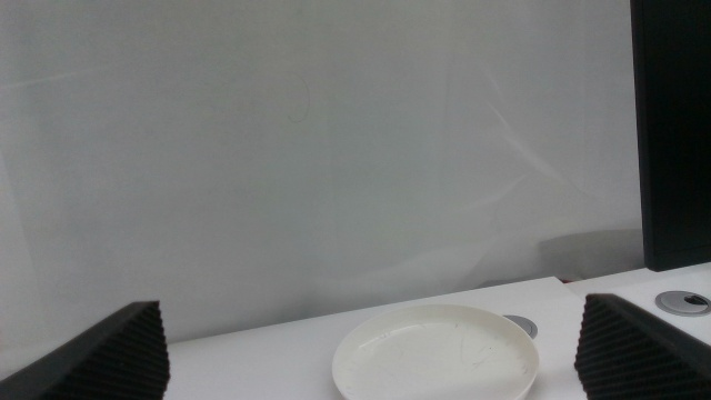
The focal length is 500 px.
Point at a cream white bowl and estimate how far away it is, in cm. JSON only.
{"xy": [437, 355], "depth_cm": 49.4}
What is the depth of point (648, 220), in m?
0.431
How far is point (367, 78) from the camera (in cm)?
57.1
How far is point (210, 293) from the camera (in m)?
0.604
